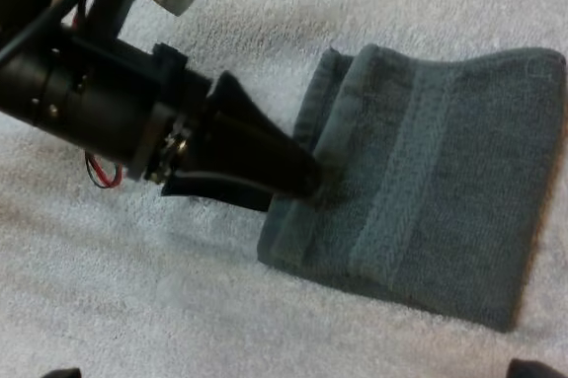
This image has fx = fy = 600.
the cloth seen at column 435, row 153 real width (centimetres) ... 15.0
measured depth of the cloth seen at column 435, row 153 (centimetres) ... 34.6
